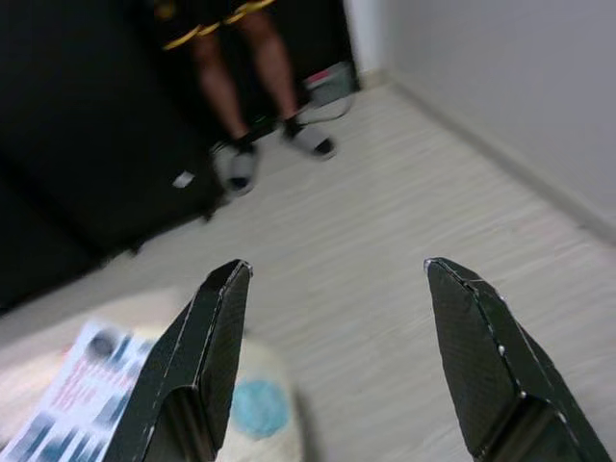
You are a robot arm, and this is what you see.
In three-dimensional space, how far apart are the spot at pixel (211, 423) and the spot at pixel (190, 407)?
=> 0.008 meters
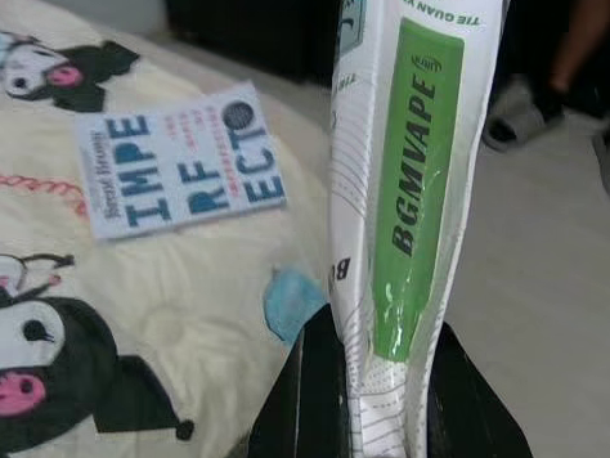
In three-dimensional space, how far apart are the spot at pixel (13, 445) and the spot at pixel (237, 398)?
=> 0.175 meters
